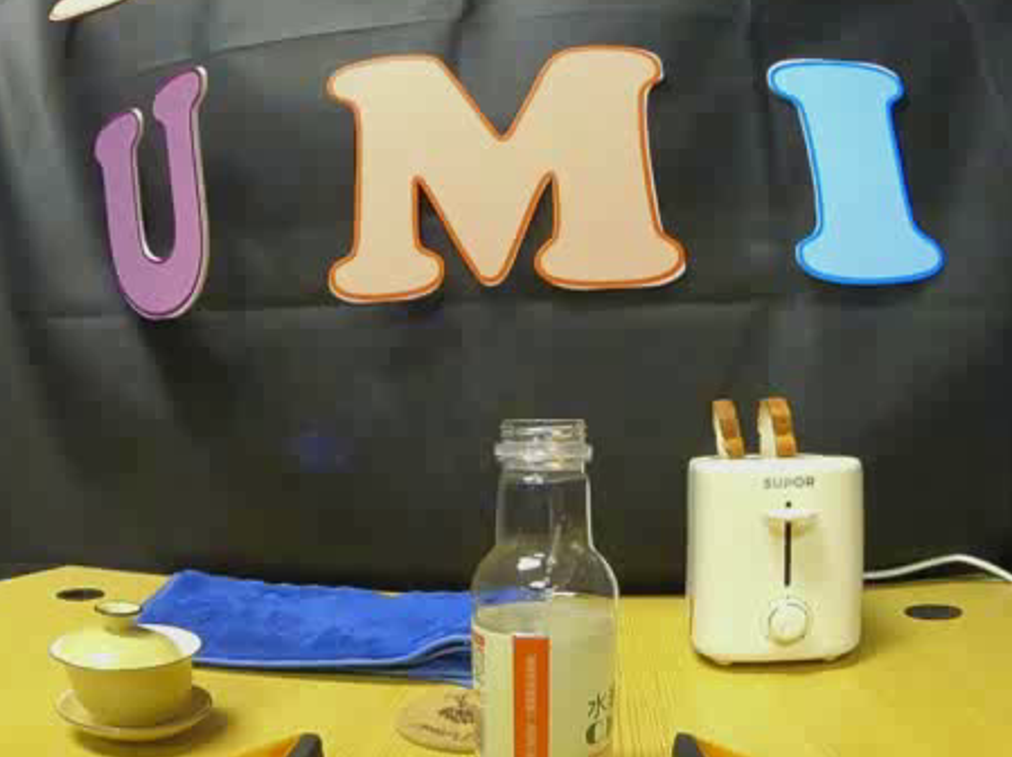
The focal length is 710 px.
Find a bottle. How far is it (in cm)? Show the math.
Pixel: (544, 631)
Edges: (472, 626), (616, 626)
Size in pixels = 616 - 472 = 144 px
Actual size ~ 5.9 cm
Distance from the camera = focal length * actual size / size in pixels = 710 * 5.9 / 144 = 29.1 cm
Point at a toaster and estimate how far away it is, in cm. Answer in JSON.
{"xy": [776, 553], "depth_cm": 48.2}
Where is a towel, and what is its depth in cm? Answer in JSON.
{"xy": [303, 620], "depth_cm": 54.4}
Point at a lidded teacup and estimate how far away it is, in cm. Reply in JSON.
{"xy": [127, 672], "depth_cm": 32.7}
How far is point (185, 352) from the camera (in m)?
0.79
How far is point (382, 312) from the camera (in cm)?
75.4
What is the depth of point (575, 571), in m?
0.28
